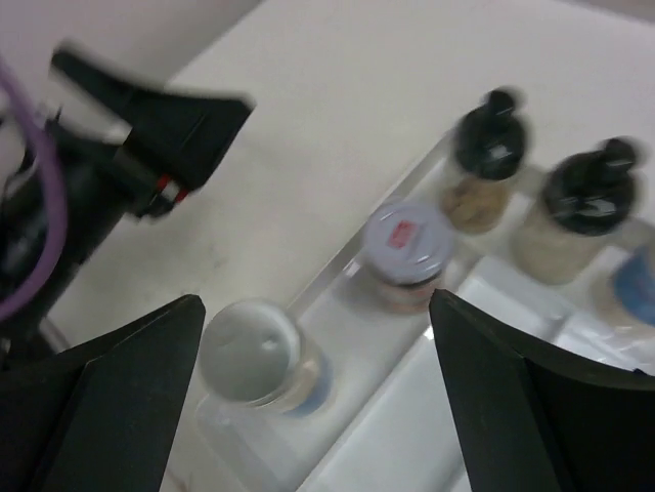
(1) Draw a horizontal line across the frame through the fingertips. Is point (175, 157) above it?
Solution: yes
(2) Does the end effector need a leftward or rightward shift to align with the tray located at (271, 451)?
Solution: left
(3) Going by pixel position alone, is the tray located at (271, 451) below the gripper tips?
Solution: yes
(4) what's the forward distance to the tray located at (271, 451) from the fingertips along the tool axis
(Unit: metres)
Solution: 0.006 m
